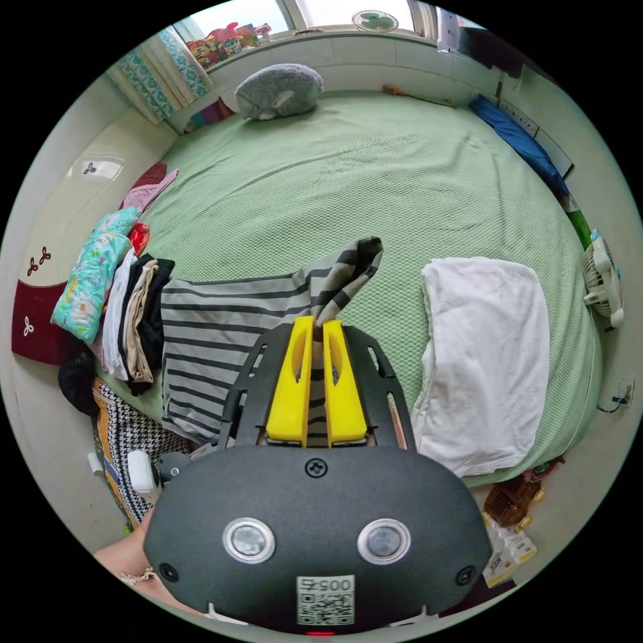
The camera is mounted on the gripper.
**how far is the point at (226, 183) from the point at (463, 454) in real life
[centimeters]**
The Euclidean distance from the point at (463, 454) to the point at (226, 183) measures 80.8 cm.

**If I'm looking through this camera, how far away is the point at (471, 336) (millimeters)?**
From the lens, the point at (471, 336) is about 188 mm away.

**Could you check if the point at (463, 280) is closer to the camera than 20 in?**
yes

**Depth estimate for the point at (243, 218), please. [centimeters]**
In camera coordinates, the point at (243, 218) has a depth of 36.4 cm.

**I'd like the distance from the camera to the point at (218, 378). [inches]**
From where the picture was taken, the point at (218, 378) is about 11.7 in away.

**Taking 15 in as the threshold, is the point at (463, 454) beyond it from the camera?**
no

